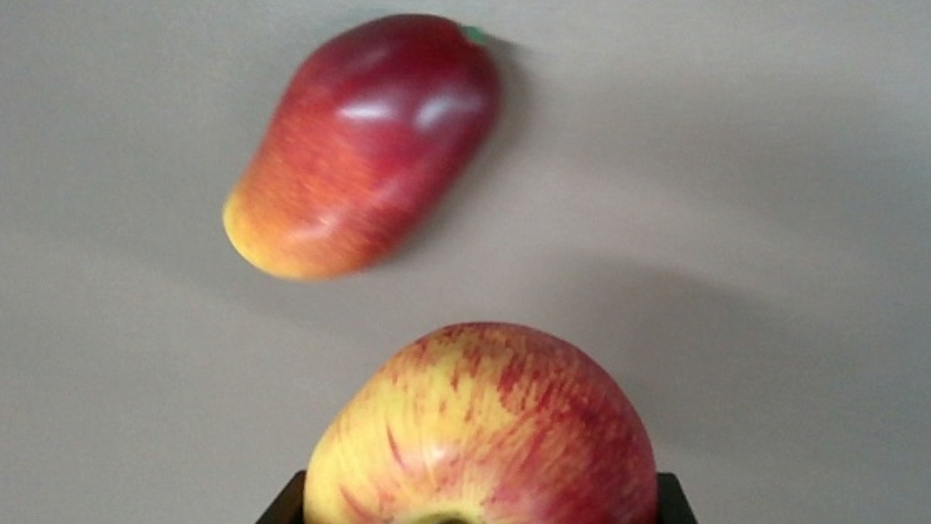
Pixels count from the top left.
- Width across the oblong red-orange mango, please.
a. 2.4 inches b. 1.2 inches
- a
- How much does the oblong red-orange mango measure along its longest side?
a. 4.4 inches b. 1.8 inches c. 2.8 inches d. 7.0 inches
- a
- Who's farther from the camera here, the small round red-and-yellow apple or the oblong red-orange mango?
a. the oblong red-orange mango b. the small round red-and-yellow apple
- a
